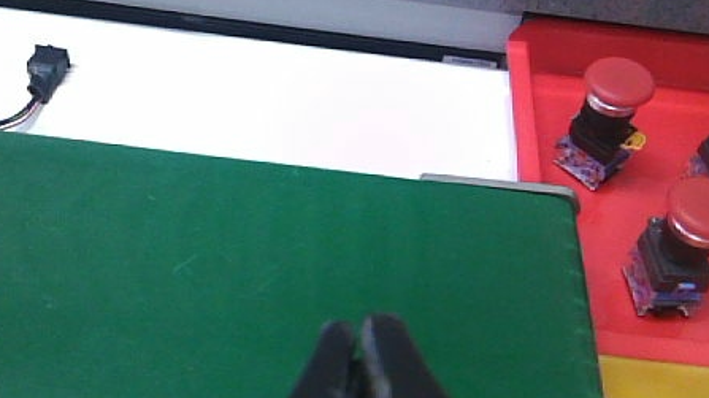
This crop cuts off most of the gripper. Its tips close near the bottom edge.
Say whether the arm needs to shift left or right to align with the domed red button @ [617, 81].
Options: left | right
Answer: right
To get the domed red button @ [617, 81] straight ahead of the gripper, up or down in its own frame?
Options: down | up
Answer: down
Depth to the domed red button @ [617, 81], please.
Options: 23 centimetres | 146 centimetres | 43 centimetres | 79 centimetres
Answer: 43 centimetres
